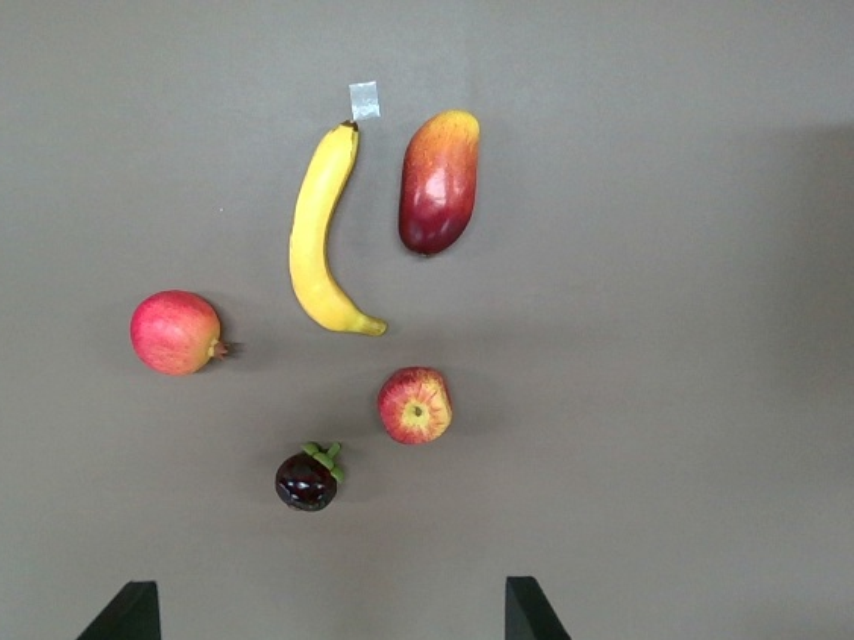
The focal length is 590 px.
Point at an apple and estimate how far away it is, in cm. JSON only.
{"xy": [414, 395], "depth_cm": 52.8}
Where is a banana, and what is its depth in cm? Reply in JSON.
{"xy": [323, 299], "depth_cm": 53.2}
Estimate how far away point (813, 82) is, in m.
0.50
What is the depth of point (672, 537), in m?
0.62
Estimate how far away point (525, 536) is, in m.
0.63
